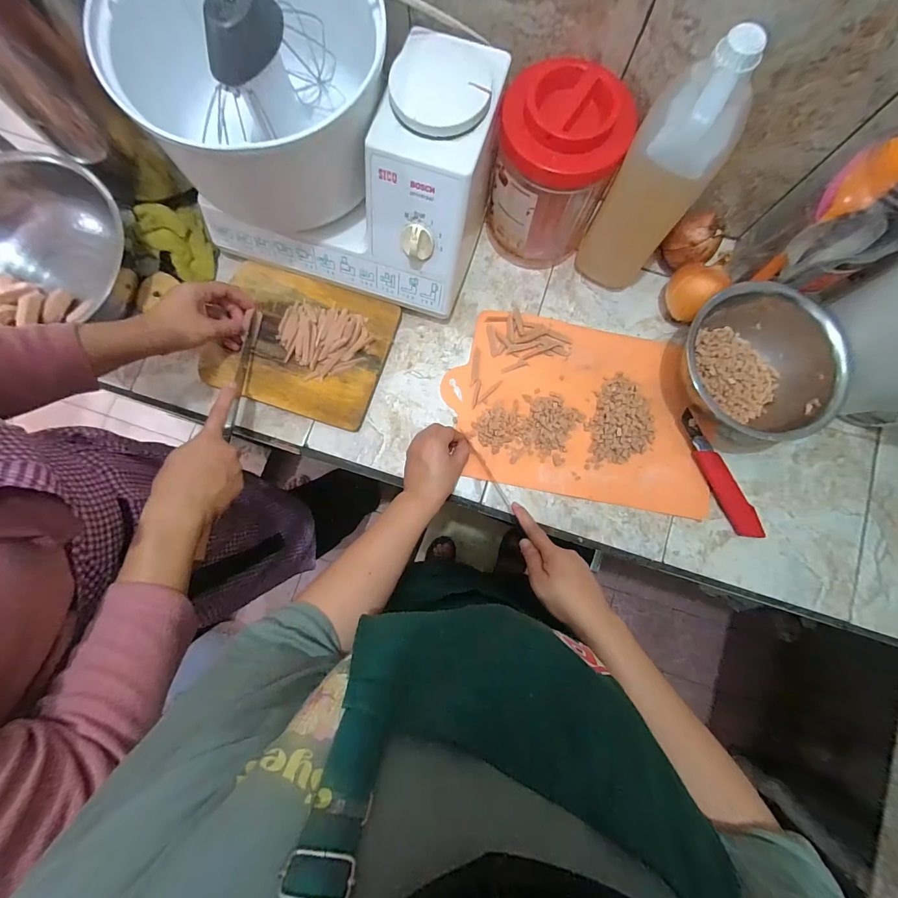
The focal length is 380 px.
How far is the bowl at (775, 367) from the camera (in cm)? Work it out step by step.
Edge pixels: (760, 281), (760, 451)
Actual size ≈ 21.7 cm
Size in pixels = 451 - 281 = 170 px
Distance from the camera = focal length · actual size / size in pixels = 380 · 21.7 / 170 = 48.5 cm
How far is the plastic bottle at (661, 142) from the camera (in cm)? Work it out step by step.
Edge pixels: (754, 23), (596, 285)
Actual size ≈ 36.0 cm
Size in pixels = √((754 - 596)² + (285 - 23)²) = 306 px
Distance from the camera = focal length · actual size / size in pixels = 380 · 36.0 / 306 = 44.7 cm
